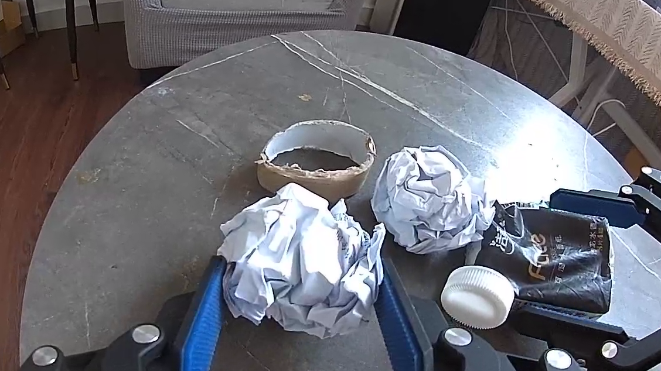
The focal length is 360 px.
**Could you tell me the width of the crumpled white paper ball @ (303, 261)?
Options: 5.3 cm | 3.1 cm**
5.3 cm

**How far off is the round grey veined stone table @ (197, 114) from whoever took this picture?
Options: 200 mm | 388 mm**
200 mm

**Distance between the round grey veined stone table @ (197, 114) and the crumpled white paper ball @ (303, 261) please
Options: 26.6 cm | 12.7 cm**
12.7 cm

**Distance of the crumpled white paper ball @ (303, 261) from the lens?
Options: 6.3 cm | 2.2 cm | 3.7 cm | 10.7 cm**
10.7 cm

